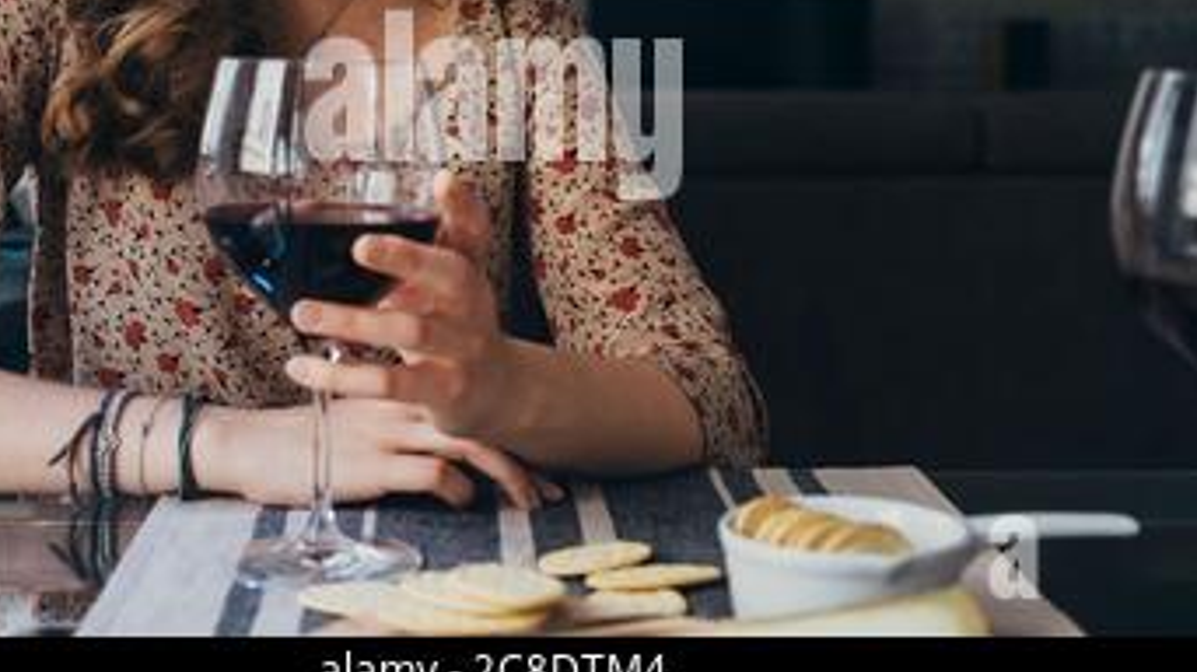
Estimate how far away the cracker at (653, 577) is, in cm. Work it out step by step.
Edges: (586, 577), (722, 577)
Real size ≈ 5.3 cm
Apparent size = 722 − 586 = 136 px
Focal length ≈ 2030 px
Depth = focal length × real size / apparent size = 2030 × 5.3 / 136 = 79.1 cm
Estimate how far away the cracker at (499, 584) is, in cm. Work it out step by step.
Edges: (449, 582), (566, 594)
Real size ≈ 4.2 cm
Apparent size = √((566 − 449)² + (594 − 582)²) = 118 px
Depth = focal length × real size / apparent size = 2030 × 4.2 / 118 = 72.3 cm
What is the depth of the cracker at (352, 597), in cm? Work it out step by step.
Edges: (299, 600), (394, 590)
Real size ≈ 3.5 cm
Apparent size = √((394 − 299)² + (600 − 590)²) = 96 px
Depth = focal length × real size / apparent size = 2030 × 3.5 / 96 = 74.0 cm
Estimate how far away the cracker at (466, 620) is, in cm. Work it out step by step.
Edges: (376, 611), (540, 628)
Real size ≈ 5.7 cm
Apparent size = √((540 − 376)² + (628 − 611)²) = 165 px
Depth = focal length × real size / apparent size = 2030 × 5.7 / 165 = 70.1 cm
